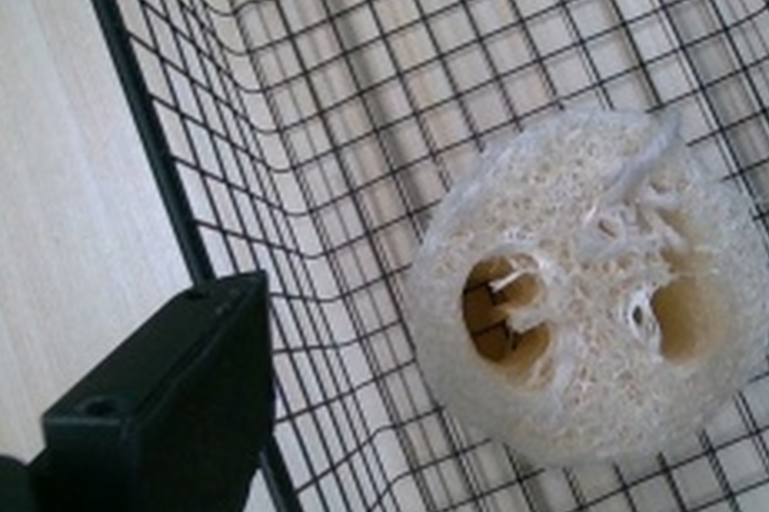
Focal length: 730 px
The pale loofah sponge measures 0.058 m across.
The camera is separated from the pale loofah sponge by 0.122 m.
